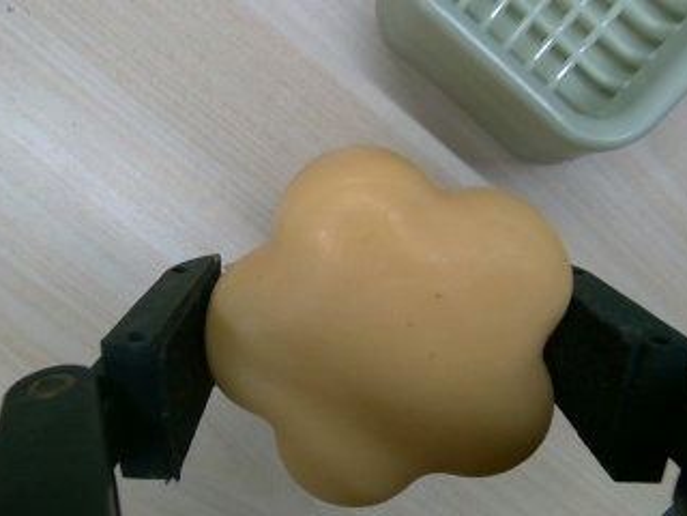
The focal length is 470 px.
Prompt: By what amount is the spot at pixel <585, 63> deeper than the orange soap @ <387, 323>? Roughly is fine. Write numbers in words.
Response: seven centimetres

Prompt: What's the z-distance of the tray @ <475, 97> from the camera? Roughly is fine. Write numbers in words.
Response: fourteen centimetres

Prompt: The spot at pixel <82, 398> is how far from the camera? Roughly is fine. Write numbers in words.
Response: six centimetres

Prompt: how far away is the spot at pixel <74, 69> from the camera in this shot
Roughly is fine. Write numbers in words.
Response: fifteen centimetres

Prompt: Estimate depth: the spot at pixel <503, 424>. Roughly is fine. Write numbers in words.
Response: eight centimetres

